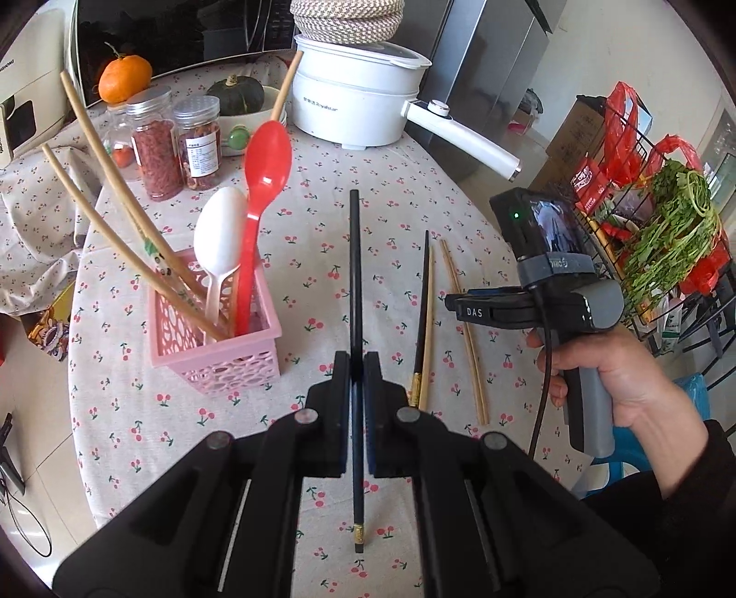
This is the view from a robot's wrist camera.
i need the depth for point <365, 313>
Report lengths in cm.
Answer:
27.6 centimetres
Would you say point <451, 248> sits under 20 centimetres away from the camera? Answer yes or no.
Answer:
No
What is the depth value of point <264, 308>? Report lengths in cm.
Answer:
15.0 centimetres
Is point <402, 464> nearer to the camera than point <391, 392>, or the other way round?
Answer:
Point <402, 464>
